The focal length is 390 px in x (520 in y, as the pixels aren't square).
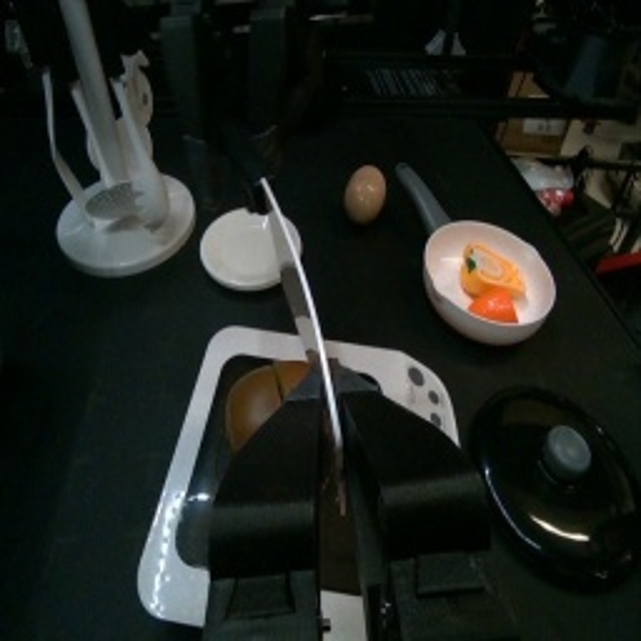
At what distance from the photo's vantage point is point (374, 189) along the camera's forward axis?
42.2 cm

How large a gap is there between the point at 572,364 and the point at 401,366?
6.62 inches

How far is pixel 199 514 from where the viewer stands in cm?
24.0

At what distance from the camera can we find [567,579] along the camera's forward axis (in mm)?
244

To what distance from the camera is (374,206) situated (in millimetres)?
425

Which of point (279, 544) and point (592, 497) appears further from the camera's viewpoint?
point (592, 497)

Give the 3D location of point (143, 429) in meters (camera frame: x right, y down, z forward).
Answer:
(-0.131, 0.059, 0.288)

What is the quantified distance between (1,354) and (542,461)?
421 mm

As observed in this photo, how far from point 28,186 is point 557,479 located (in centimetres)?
56.8

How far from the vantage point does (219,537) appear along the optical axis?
0.228 feet

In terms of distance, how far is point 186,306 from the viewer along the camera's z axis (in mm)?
360

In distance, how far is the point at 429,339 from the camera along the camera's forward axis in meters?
0.35

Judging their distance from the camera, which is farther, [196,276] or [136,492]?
[196,276]

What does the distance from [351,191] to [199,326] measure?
19.4 cm

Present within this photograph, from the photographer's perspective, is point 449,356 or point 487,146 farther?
point 487,146

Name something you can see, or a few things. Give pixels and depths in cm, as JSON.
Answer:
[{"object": "white scale", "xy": [189, 479], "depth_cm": 25.0}]

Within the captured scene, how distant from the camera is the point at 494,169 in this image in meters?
0.54

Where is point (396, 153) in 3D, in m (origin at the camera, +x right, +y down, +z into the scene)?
(0.105, -0.176, 0.544)
